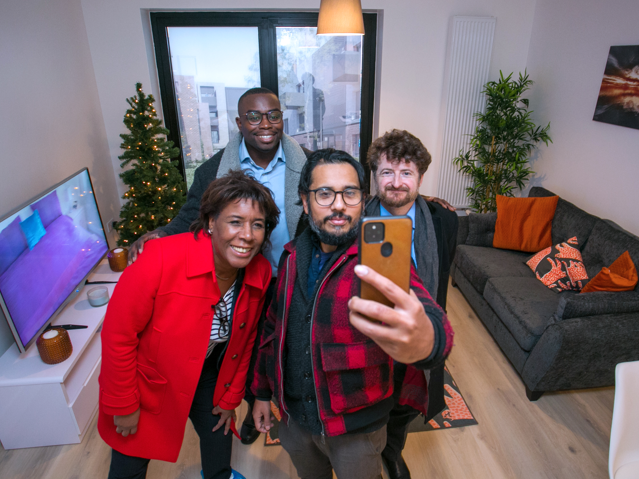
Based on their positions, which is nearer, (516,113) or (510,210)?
(510,210)

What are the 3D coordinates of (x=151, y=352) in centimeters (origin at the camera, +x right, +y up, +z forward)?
(-56, -38, 130)

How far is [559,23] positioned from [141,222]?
3.96 meters

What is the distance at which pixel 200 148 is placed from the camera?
4090mm

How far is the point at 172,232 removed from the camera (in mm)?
1658

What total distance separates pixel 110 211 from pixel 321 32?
2569 millimetres

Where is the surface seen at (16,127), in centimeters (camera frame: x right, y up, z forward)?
(-177, 65, 226)

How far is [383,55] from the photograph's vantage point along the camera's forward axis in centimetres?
378

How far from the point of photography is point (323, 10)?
2.09 meters

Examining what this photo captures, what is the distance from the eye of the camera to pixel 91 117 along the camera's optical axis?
131 inches

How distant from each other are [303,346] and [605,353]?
1939 mm

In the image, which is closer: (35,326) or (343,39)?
(35,326)

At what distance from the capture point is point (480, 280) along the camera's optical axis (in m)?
3.01

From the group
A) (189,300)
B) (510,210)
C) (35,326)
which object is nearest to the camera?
(189,300)

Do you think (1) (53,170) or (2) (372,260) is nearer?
(2) (372,260)

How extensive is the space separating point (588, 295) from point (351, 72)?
2.95m

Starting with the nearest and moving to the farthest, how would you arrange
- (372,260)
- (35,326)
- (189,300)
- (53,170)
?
1. (372,260)
2. (189,300)
3. (35,326)
4. (53,170)

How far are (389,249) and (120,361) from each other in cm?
100

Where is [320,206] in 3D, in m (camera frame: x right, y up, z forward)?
(0.00, 0.10, 1.15)

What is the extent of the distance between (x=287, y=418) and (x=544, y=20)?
4.17 meters

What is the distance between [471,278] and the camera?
3149 millimetres

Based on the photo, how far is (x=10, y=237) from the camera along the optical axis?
6.13ft

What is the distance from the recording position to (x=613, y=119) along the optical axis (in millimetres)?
2959
